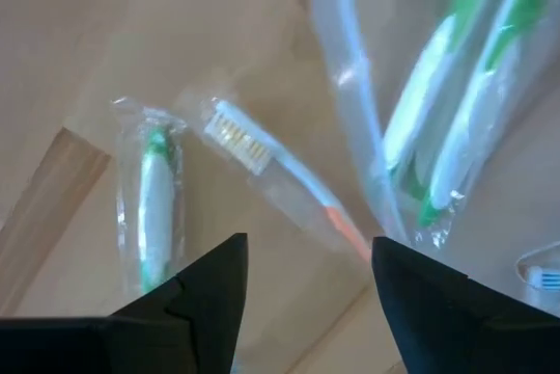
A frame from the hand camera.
### Sweeping across the picture rightward, which of the green-handled toothbrush at (157, 208) or the orange-tipped toothbrush at (278, 182) gets touched last?
the orange-tipped toothbrush

### If motion from the green-handled toothbrush at (157, 208)'s position to the orange-tipped toothbrush at (278, 182)'s position continued one more equal step, would it end up to the left or right of the orange-tipped toothbrush at (278, 182)?
right

